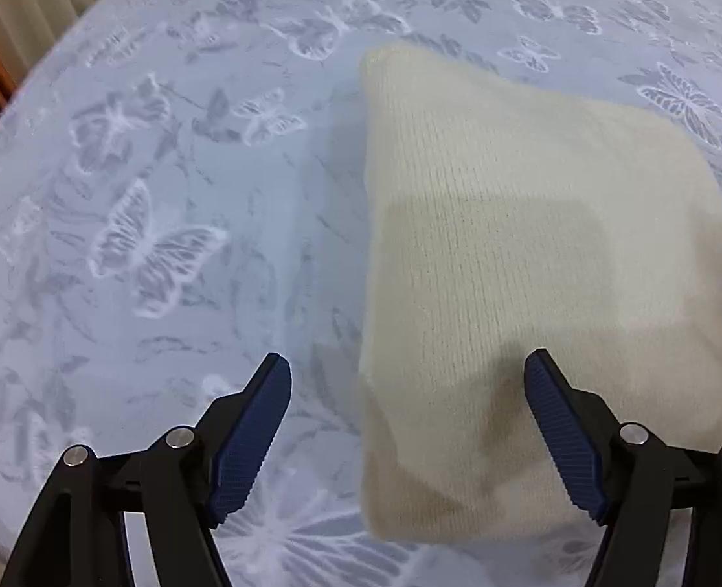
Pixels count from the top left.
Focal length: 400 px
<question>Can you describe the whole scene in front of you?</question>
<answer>A folded cream knit item rests on a pale blue-grey cloth printed with butterflies and leaves. Your two black gripper fingers with ridged blue pads reach in from the bottom, and shadows fall across the knit fabric.</answer>
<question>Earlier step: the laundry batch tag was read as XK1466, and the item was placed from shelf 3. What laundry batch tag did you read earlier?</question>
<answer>The laundry batch tag was XK1466.</answer>
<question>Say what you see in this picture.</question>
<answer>A cream knit item lies folded on a pale blue-grey cloth with a butterfly pattern, with your two gripper fingers in front of it.</answer>
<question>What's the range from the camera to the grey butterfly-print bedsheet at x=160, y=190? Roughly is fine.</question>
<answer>28cm</answer>
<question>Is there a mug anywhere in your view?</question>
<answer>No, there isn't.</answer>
